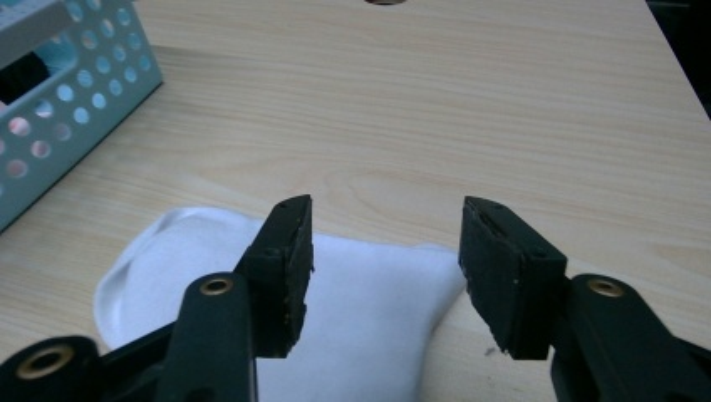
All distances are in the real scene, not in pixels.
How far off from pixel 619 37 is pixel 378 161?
26.0cm

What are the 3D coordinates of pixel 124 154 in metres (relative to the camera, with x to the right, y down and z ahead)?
(-0.143, -0.028, 0.225)

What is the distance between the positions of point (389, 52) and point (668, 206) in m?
0.215

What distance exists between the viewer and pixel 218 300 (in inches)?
2.54

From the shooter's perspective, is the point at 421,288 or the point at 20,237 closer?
the point at 421,288

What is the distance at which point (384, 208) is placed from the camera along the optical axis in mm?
196

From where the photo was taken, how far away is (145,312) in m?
0.158

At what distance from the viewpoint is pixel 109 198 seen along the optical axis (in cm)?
20.3

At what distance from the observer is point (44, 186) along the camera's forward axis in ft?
0.661

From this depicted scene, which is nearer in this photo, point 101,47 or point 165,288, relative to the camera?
point 165,288

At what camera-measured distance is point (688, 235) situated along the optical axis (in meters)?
0.183

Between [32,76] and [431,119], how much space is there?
0.280 metres

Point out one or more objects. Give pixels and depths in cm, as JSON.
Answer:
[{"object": "white sock", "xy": [361, 327], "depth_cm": 15.3}]

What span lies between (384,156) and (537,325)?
16.0cm

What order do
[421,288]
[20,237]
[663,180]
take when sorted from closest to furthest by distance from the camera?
[421,288], [20,237], [663,180]

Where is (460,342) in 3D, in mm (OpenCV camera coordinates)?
(44, 59, 150)

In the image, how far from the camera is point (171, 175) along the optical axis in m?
0.214

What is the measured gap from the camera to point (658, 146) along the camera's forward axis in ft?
0.737
